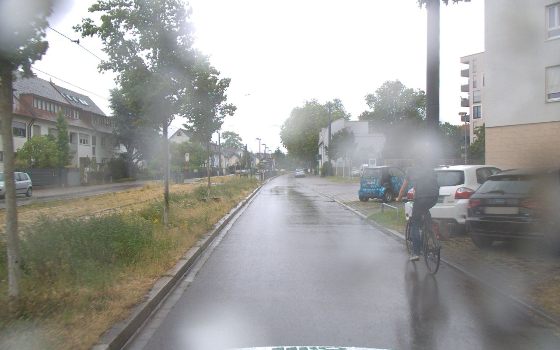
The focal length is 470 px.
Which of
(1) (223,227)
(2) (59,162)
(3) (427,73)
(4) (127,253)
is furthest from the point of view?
(2) (59,162)

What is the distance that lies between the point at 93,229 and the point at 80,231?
0.21 m

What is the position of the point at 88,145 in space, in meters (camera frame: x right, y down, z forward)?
(-25.13, -3.30, 60.24)

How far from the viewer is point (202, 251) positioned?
838 cm

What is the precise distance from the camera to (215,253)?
8412mm

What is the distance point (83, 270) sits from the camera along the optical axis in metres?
5.00

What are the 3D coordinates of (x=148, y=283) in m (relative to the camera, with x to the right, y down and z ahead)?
(-1.67, 1.30, 5.78)

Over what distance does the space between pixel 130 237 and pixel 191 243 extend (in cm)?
123

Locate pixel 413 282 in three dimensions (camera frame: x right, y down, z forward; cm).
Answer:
(183, 150, 669)

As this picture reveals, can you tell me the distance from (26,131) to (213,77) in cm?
3626

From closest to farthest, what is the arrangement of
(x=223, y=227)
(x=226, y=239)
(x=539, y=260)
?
(x=539, y=260), (x=226, y=239), (x=223, y=227)

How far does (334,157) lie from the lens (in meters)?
71.8

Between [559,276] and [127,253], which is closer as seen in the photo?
[559,276]

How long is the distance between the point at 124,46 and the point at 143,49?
629 mm

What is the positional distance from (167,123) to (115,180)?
5659 cm

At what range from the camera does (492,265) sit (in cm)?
740

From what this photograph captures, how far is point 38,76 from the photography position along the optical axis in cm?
432

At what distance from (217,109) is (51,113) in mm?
40251

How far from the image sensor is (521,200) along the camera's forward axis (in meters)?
7.96

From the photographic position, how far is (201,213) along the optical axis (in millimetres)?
13537

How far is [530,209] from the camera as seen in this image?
310 inches

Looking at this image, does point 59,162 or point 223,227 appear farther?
point 59,162

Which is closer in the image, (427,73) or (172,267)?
(172,267)
